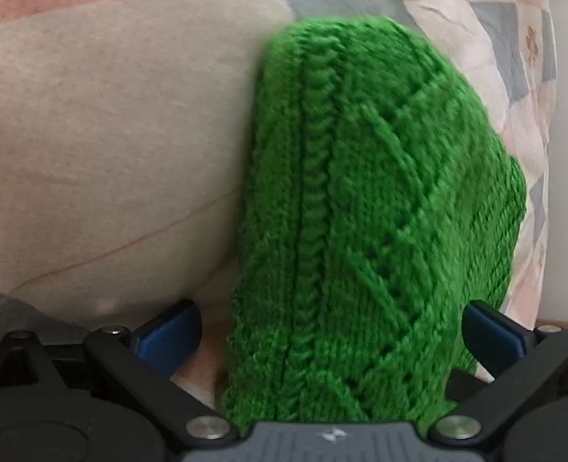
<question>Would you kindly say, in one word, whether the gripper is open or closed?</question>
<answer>Open</answer>
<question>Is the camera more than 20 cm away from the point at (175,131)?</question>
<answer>No.</answer>
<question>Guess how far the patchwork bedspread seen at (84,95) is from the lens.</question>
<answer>About 7.8 cm.</answer>
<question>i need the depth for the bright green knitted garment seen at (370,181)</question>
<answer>About 10.4 cm.</answer>
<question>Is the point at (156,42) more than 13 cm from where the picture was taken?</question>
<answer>No.</answer>
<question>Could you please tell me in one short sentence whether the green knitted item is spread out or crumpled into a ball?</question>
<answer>The green knitted item is spread out.</answer>
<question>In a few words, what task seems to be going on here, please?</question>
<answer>Picking up a green knitted item</answer>
